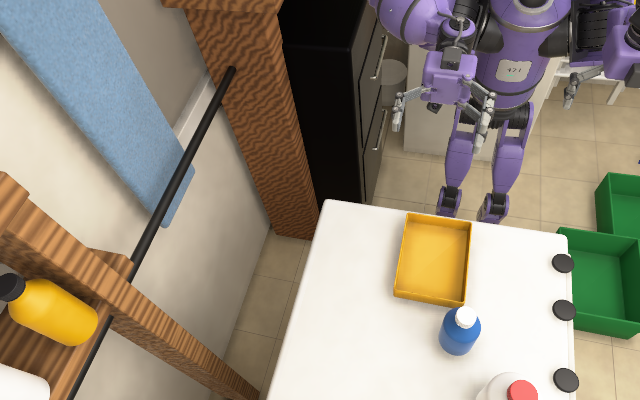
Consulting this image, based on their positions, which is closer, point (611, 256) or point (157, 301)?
point (157, 301)

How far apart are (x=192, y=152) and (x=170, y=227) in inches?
14.56

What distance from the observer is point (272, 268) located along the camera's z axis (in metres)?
2.426

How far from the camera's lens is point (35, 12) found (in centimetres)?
86.4

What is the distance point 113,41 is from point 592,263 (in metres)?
2.270

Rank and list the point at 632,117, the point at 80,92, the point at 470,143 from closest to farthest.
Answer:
1. the point at 80,92
2. the point at 470,143
3. the point at 632,117

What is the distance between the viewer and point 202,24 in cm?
138.4

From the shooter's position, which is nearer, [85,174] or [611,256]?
[85,174]

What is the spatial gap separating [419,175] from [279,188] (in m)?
0.947

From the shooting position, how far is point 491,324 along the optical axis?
114.1 centimetres

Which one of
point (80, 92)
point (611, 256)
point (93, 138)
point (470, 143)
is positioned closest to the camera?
point (80, 92)

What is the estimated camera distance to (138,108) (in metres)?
1.199

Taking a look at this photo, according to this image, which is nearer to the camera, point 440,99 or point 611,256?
point 440,99

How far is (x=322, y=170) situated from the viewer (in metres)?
2.016

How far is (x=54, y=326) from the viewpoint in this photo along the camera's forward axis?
82.5 centimetres

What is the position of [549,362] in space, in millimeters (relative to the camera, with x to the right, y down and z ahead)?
(546, 386, 1077)

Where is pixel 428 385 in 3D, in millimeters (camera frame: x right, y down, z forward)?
(259, 442, 1081)

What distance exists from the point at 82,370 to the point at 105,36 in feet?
2.485

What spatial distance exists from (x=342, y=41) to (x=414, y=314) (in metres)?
0.865

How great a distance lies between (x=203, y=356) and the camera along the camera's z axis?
1.439 meters

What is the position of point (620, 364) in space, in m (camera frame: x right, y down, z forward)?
(1.313, 0.719, 1.980)

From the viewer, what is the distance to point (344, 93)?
5.197 ft

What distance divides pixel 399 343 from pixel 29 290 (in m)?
0.814
